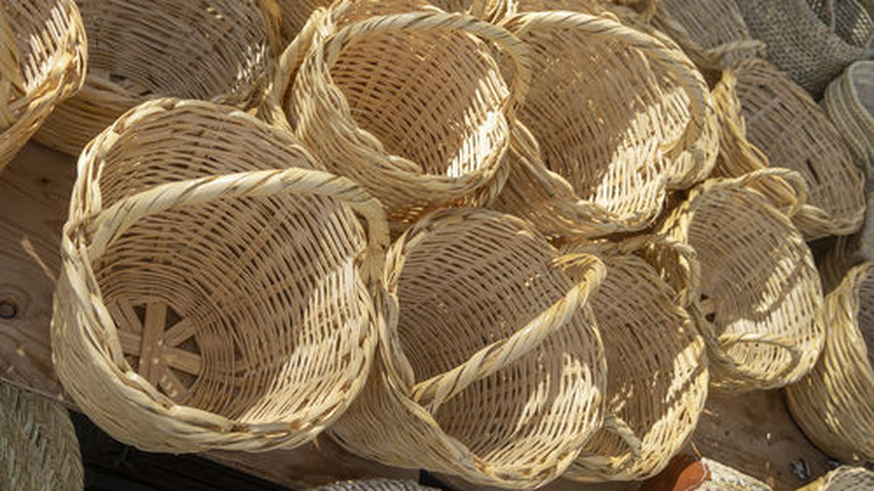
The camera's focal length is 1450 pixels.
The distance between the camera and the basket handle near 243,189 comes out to 3.6 feet.
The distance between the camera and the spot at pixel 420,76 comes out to 4.9 feet.
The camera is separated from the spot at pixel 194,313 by 4.6 feet.
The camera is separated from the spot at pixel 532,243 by 4.7 feet.
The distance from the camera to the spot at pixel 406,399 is 4.1 feet.
